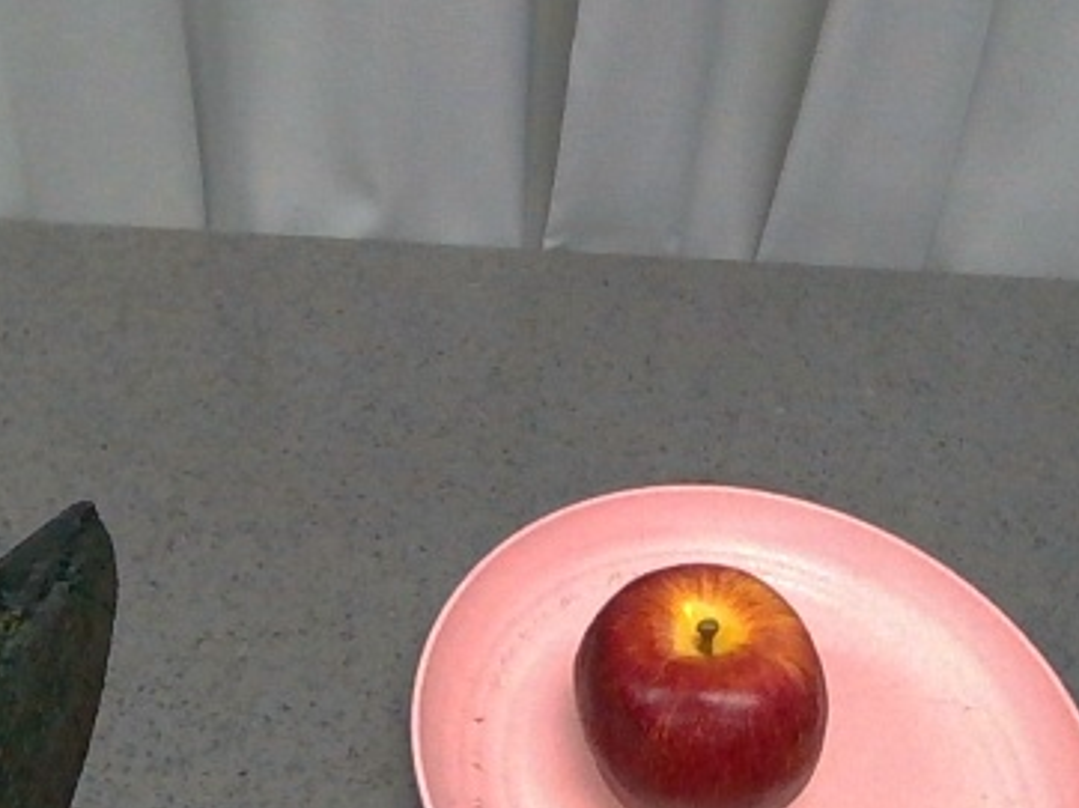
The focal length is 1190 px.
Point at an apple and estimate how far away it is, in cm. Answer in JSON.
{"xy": [698, 666], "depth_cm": 35.3}
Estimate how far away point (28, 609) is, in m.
0.083
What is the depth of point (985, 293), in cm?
69.9
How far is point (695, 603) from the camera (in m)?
0.373
